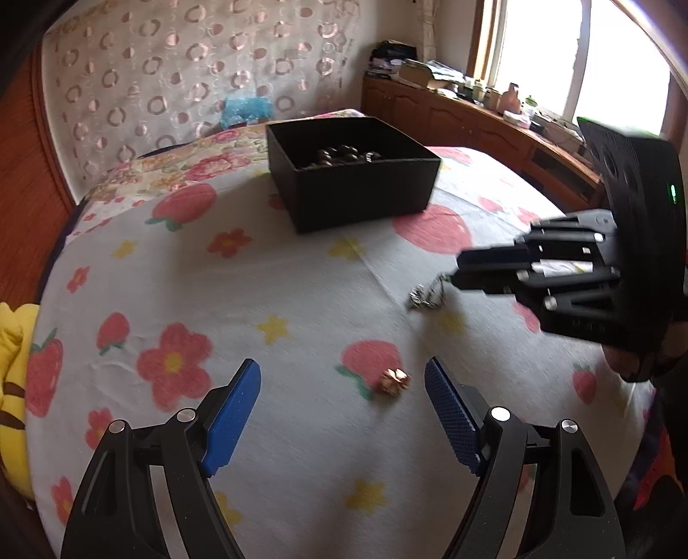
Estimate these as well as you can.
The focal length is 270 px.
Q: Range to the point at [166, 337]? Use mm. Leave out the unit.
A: 140
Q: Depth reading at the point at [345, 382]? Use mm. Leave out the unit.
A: 135
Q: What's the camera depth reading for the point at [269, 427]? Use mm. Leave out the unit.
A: 117
